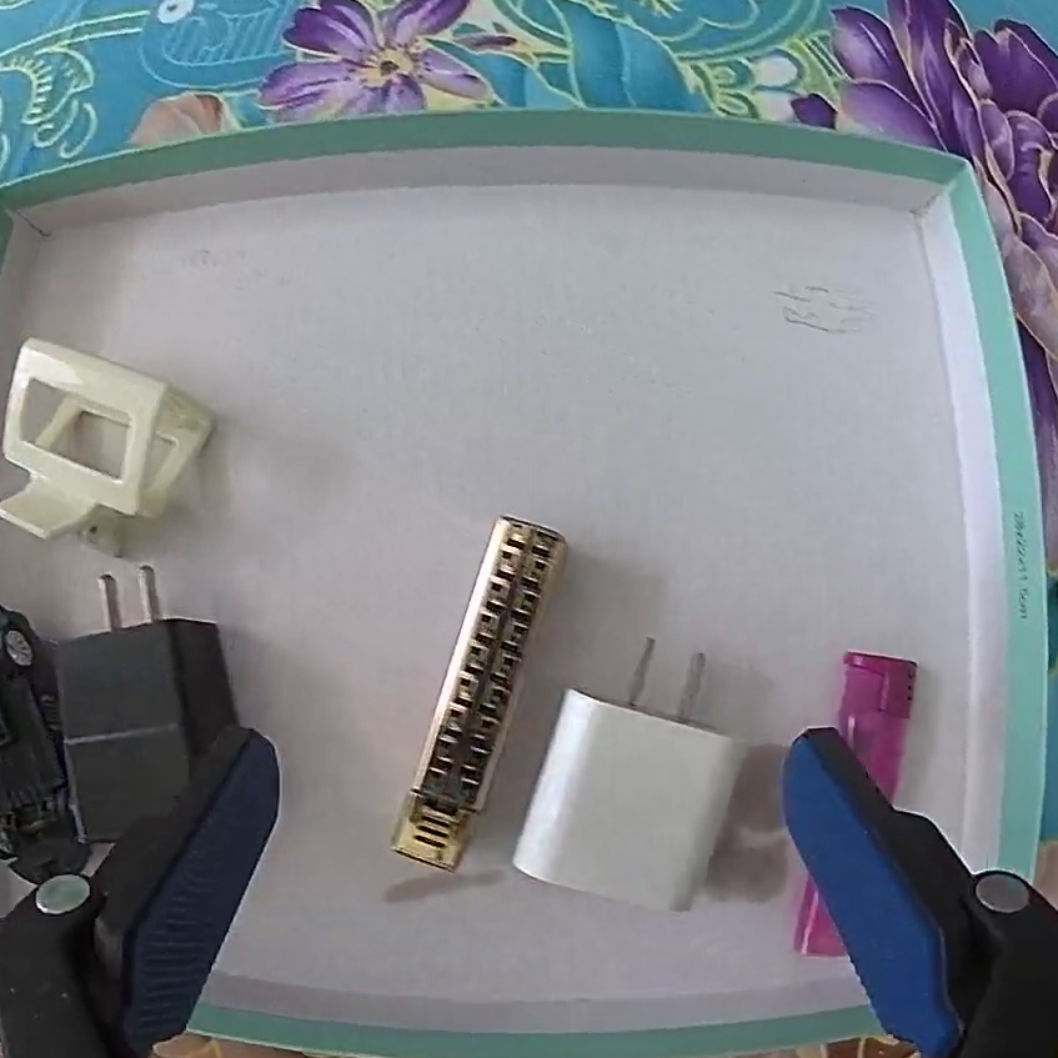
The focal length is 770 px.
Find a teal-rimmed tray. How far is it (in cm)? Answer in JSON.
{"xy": [992, 377], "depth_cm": 17.7}
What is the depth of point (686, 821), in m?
0.155
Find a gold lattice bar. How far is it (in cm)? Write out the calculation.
Location: (499, 677)
Endpoints: (424, 863), (535, 525)
Span in the image = sqrt((535 - 424)**2 + (863 - 525)**2) = 356 px
Real span ~ 8.1 cm
Depth = focal length * real span / span in the image = 770 * 8.1 / 356 = 17.5 cm
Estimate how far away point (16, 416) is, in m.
0.168
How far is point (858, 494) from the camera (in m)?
0.191
